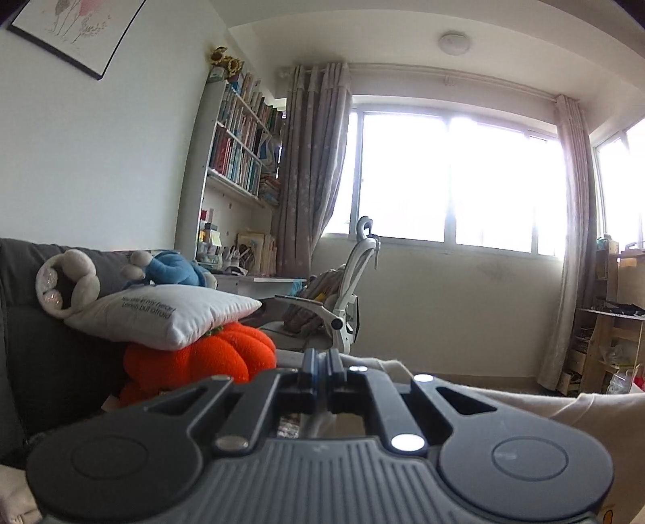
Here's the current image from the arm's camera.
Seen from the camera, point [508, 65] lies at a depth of 1.58 metres.
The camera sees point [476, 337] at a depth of 2.10 metres.
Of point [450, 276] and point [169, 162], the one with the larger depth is point [450, 276].
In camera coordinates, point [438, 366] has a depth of 2.16 metres.
